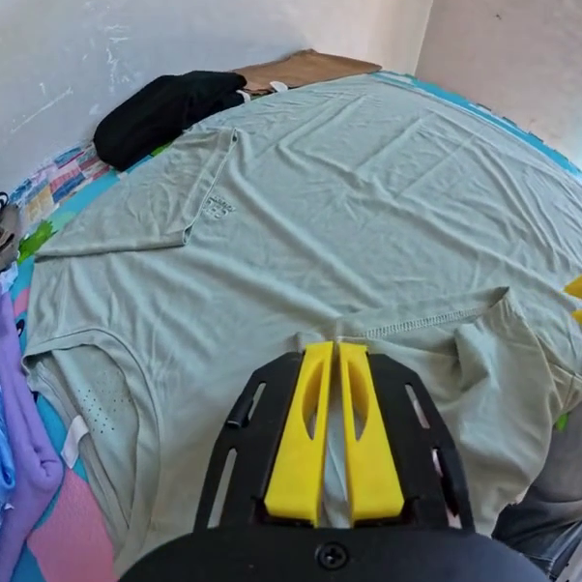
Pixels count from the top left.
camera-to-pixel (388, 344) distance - 31.0cm
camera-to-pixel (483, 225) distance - 43.0cm
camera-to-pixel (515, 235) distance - 41.4cm
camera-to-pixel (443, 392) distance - 27.3cm
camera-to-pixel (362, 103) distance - 76.4cm
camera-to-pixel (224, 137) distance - 63.4cm
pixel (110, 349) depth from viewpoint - 35.3cm
